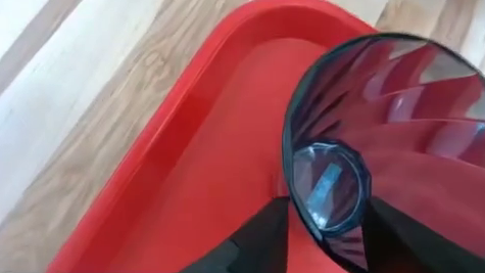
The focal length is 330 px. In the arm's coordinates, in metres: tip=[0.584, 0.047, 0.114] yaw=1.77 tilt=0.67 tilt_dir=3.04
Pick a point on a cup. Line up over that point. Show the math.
Cup: at (402, 147)
Going straight down, the gripper lands at: (270, 230)
Gap right in the image ≈ 0.042 m
Gap up in the image ≈ 0.031 m
Image right, in the arm's axes = (cos(yaw), sin(yaw)) = (cos(1.77), sin(1.77)) = (-0.198, 0.980)
Image up, in the arm's axes = (-sin(yaw), cos(yaw)) = (-0.980, -0.198)
Move = gap right × image right + gap up × image up = 0.042 × (-0.198, 0.980) + 0.031 × (-0.980, -0.198) = (-0.039, 0.035) m
New position = tip + move = (0.584, 0.047) + (-0.039, 0.035) = (0.545, 0.082) m
Distance to move = √((-0.039)² + 0.035²) = 0.052 m
Lined up to begin with (within 0.02 m)? 0.052 ≥ 0.02, so no
